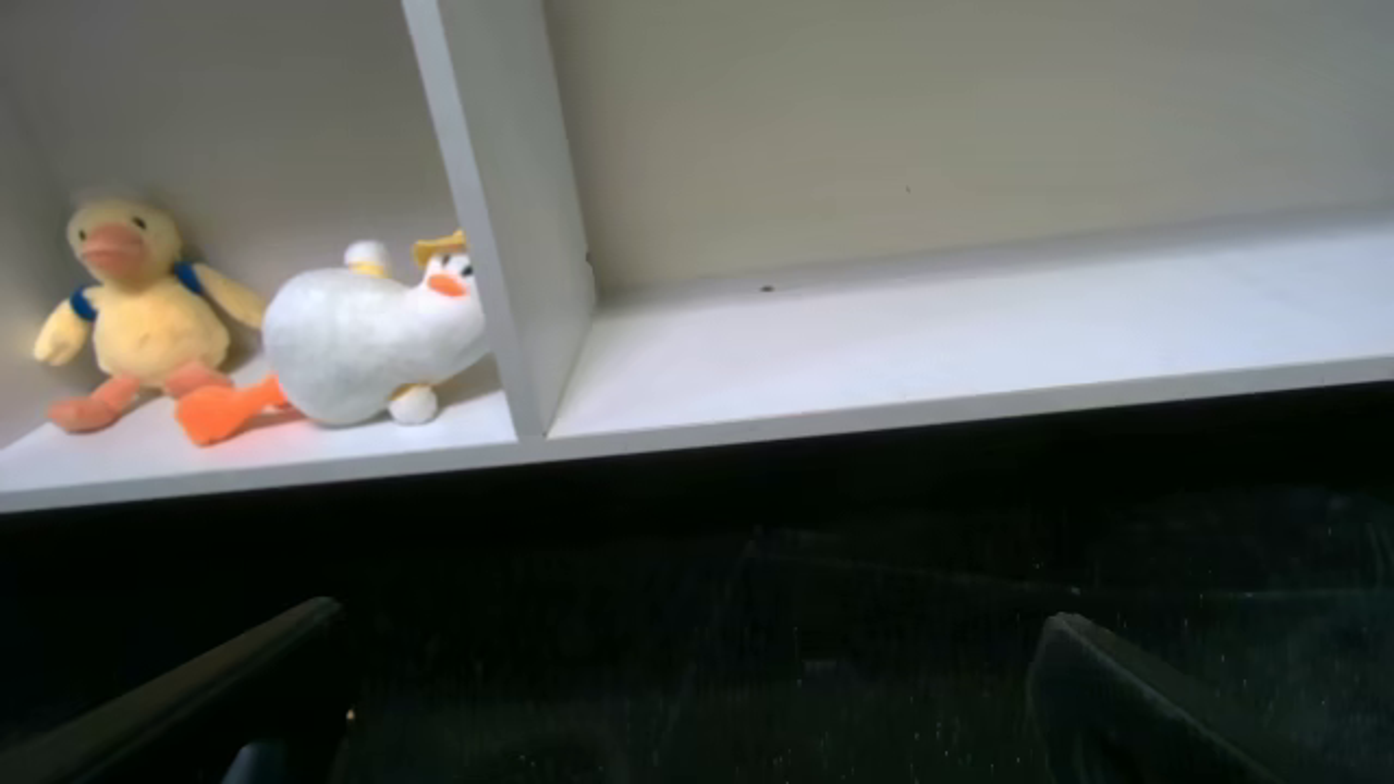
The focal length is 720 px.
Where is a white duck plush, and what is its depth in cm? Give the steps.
Position in the image: (371, 338)
Endpoints: (320, 271), (337, 422)
Size in the image = sqrt((337 - 320)^2 + (422 - 271)^2) = 152 px
Actual size: about 7.3 cm
Distance = focal length * actual size / size in the image = 720 * 7.3 / 152 = 34.6 cm
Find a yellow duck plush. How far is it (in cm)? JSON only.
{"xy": [147, 316], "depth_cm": 39.6}
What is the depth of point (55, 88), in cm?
40.1
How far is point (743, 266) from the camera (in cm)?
46.8
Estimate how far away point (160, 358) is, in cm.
39.9
